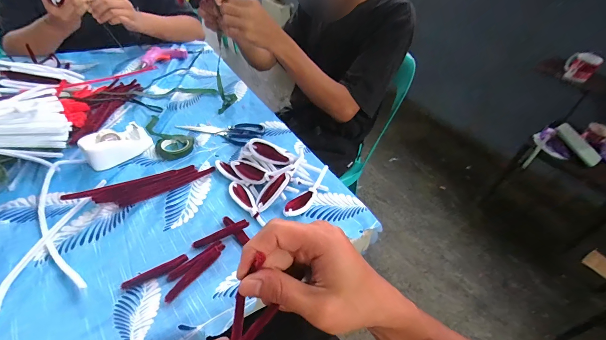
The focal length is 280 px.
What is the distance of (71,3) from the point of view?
635 millimetres

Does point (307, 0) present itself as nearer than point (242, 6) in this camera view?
No

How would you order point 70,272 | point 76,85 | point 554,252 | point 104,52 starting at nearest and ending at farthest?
point 70,272, point 76,85, point 104,52, point 554,252

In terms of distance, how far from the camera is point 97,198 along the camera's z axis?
399 mm

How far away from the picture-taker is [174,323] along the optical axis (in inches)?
11.78

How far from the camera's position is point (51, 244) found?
1.165ft

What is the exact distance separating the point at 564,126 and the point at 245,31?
4.294 ft

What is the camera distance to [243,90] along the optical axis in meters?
0.73

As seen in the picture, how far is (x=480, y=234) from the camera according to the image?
133.4cm

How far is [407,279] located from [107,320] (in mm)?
1115

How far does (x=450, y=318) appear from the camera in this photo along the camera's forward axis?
3.431 feet

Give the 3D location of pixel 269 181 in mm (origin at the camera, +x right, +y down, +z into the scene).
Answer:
(-52, 18, 439)

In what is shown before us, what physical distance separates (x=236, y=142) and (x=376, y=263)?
0.95 m

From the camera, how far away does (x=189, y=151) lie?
1.719 ft

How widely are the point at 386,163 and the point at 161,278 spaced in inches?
58.42

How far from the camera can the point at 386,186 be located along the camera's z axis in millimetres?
1616

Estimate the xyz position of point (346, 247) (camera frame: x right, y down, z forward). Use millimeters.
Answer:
(33, 58, 209)

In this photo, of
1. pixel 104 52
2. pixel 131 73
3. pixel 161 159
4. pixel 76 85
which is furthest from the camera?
pixel 104 52

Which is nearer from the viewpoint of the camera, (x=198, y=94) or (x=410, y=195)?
(x=198, y=94)

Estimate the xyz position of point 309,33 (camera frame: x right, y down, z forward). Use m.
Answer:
(0.021, -0.422, 0.861)

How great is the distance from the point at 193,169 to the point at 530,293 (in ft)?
4.72

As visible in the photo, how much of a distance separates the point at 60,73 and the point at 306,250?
2.522 ft
